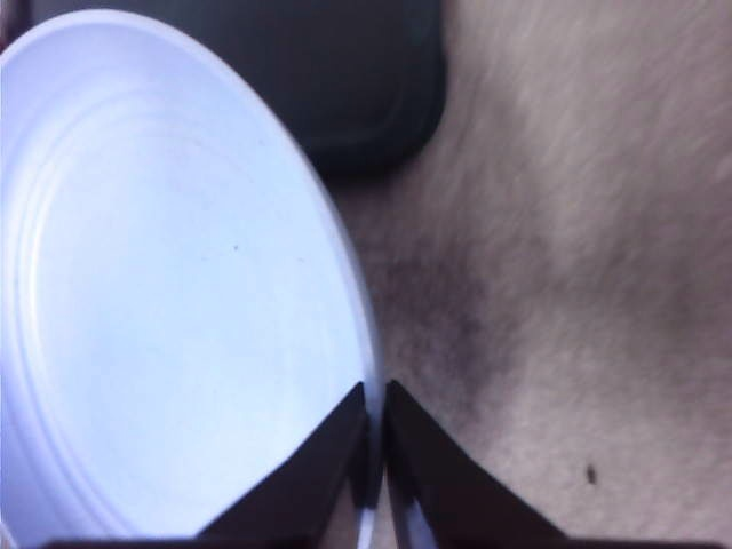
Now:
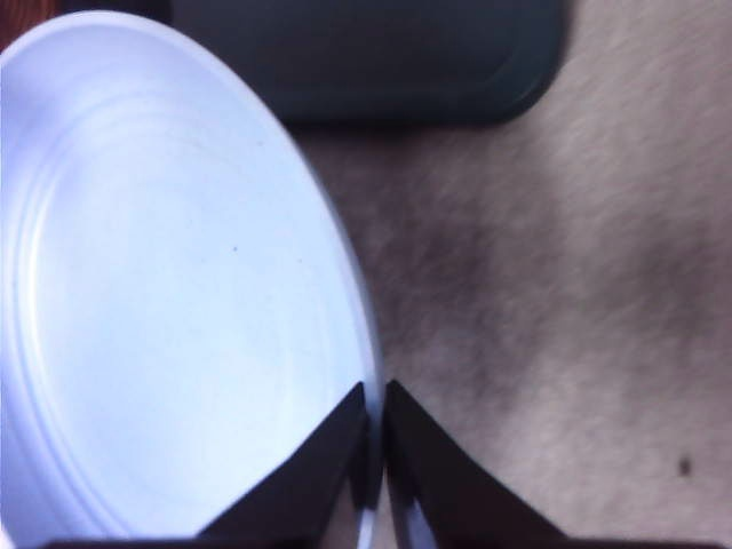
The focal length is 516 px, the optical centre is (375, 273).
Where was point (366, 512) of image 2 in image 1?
on the gripper
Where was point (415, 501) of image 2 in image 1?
on the gripper
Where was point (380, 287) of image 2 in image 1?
hidden
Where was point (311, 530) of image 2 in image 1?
on the gripper
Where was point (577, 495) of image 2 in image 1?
hidden
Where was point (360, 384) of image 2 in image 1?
on the gripper
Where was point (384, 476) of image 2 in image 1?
on the gripper
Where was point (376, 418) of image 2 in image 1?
on the gripper
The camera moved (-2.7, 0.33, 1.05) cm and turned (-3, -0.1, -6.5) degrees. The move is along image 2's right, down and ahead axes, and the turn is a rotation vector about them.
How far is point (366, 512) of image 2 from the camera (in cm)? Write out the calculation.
Match in image 1: it moves with the camera, so can't triangulate
Estimated depth ≈ 10.2 cm
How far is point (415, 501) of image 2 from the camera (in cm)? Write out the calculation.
Match in image 1: it moves with the camera, so can't triangulate
Estimated depth ≈ 7.7 cm
